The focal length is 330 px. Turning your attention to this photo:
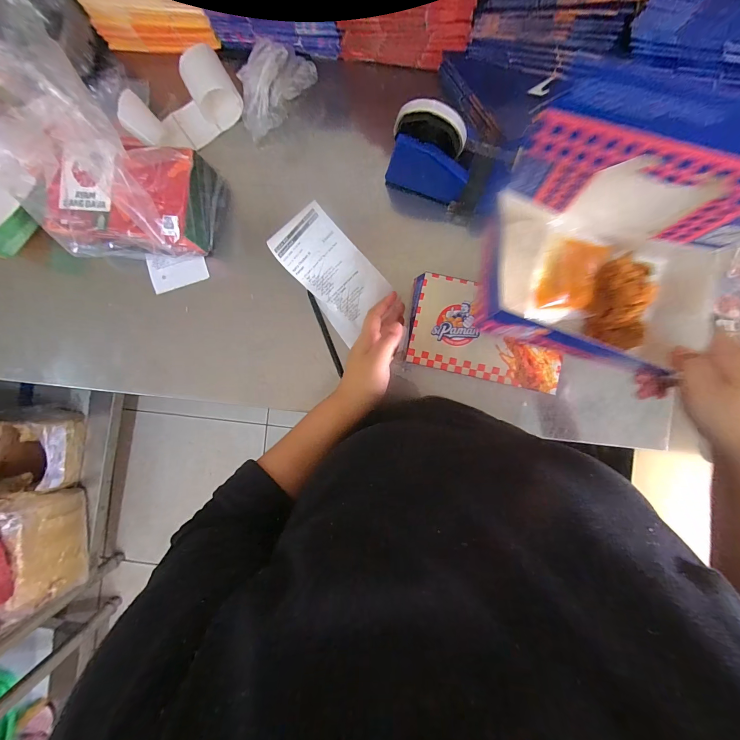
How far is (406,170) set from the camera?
40.5 centimetres

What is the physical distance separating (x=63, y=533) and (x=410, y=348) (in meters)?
1.44

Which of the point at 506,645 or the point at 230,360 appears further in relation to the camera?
the point at 230,360

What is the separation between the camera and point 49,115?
0.33 meters

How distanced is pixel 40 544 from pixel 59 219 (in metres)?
1.21

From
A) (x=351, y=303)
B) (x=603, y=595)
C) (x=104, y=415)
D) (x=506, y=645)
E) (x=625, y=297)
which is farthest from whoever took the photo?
(x=104, y=415)

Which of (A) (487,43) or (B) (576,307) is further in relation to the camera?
(A) (487,43)

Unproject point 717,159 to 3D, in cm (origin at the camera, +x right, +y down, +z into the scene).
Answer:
(19.7, -12.0, 18.7)

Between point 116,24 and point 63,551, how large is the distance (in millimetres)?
1465

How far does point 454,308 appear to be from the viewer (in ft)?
1.26

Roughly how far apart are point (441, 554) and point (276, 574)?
0.14 m

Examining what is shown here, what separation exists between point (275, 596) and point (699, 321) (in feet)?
1.34

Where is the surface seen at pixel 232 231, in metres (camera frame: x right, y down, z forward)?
(-0.192, -0.194, 0.461)

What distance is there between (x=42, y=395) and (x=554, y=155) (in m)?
1.42

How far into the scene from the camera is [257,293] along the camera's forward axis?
467 mm

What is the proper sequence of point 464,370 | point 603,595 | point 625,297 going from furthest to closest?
point 464,370 > point 625,297 > point 603,595

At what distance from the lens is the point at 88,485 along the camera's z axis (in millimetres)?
1162

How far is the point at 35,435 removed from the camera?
1039mm

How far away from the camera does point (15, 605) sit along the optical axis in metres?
1.00

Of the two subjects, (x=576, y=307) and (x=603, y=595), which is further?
(x=576, y=307)

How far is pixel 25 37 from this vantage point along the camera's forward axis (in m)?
0.44

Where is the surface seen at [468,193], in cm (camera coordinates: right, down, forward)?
(12.6, -22.6, 42.3)

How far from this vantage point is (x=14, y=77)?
30.0 centimetres
